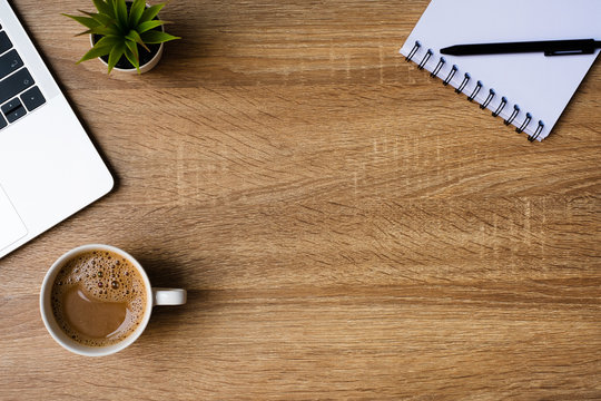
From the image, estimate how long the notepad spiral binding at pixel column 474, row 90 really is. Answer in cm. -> 12.4 centimetres
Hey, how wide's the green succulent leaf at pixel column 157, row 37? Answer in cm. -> 0.9 centimetres
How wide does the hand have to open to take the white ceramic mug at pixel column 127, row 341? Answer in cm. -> 8.4 centimetres
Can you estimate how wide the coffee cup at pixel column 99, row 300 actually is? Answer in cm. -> 8.7 centimetres
